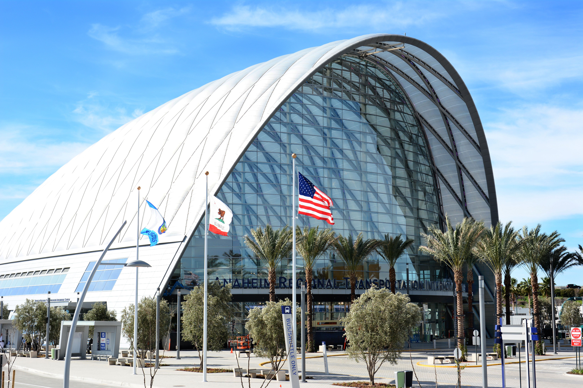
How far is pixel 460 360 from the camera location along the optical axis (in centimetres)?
3641

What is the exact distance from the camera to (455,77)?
198 ft

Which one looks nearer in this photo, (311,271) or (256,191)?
(311,271)

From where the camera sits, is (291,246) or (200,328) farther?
(291,246)

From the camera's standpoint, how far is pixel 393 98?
67.8 metres

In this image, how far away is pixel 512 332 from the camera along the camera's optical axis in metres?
18.0

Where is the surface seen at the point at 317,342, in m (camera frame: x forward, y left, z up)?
(52.25, -2.34, -13.64)

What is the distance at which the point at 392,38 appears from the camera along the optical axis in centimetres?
5475

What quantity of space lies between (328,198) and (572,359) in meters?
28.7

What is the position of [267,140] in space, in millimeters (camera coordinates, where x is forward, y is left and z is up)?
(56531, 2411, 5338)

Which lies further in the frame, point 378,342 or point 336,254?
point 336,254

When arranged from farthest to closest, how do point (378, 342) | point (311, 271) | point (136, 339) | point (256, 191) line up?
point (256, 191) > point (311, 271) > point (136, 339) > point (378, 342)

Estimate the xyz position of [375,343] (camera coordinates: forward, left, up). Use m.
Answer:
(24.88, -3.66, -6.51)

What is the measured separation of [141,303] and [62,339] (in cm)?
781

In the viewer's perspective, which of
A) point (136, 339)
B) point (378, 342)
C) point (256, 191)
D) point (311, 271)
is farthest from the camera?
point (256, 191)

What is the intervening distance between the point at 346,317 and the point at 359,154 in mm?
37799

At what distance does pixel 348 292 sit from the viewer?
57.5 meters

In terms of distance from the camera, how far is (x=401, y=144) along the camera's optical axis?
67.1 metres

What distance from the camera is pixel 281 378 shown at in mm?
27031

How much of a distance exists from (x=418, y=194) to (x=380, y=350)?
146ft

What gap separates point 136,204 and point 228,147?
1090 centimetres

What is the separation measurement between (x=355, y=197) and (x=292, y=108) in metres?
11.6

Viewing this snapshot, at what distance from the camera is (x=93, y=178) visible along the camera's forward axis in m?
66.1
